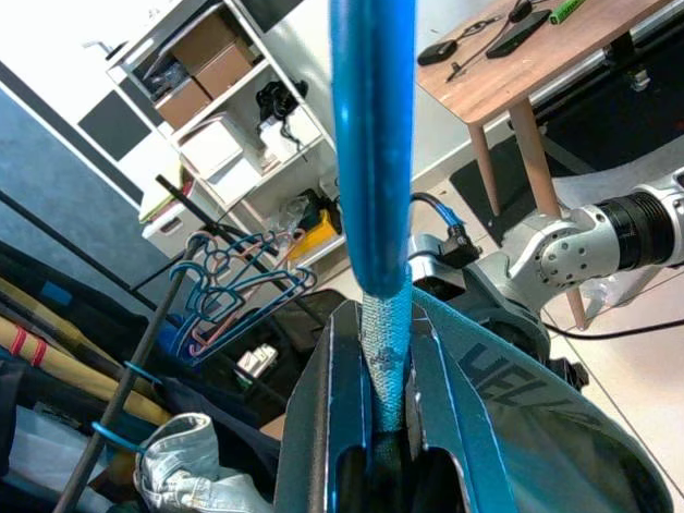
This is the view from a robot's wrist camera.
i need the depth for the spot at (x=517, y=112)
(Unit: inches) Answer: The spot at (x=517, y=112) sits about 40.9 in away.
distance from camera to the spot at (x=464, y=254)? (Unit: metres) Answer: The depth is 0.281 m.
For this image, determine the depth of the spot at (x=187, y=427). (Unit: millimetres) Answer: It's roughly 569 mm from the lens.
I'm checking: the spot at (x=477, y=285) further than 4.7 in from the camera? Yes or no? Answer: Yes
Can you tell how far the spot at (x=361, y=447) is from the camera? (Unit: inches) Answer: Somewhere near 2.6 in.
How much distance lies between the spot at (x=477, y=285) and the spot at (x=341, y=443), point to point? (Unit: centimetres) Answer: My estimate is 24.4 cm.
